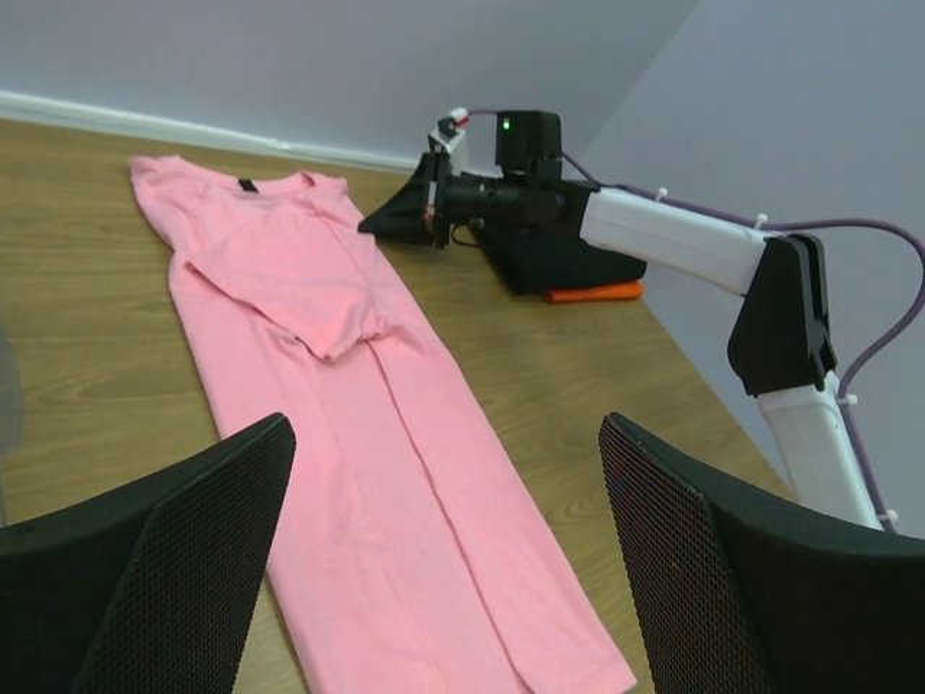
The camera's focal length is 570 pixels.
<question>How far the fingers are from the pink cloth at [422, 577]? Answer in cm. Just the number.</question>
<answer>32.3</answer>
